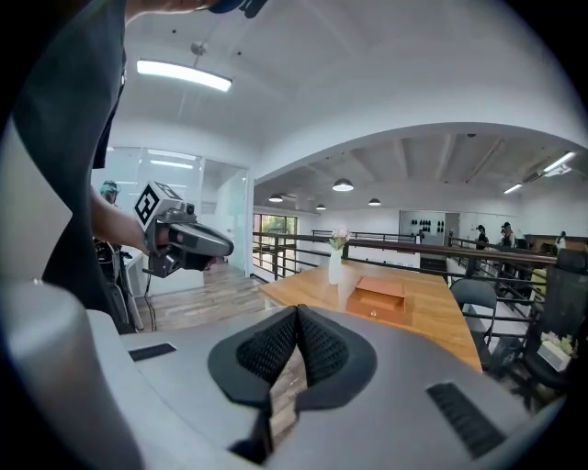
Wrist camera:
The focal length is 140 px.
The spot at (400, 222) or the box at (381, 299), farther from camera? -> The spot at (400, 222).
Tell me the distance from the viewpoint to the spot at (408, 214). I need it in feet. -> 17.9 ft.
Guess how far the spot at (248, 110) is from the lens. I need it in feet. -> 7.2 ft.
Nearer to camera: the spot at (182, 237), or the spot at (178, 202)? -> The spot at (182, 237).
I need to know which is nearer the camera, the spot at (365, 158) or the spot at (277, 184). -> The spot at (365, 158).
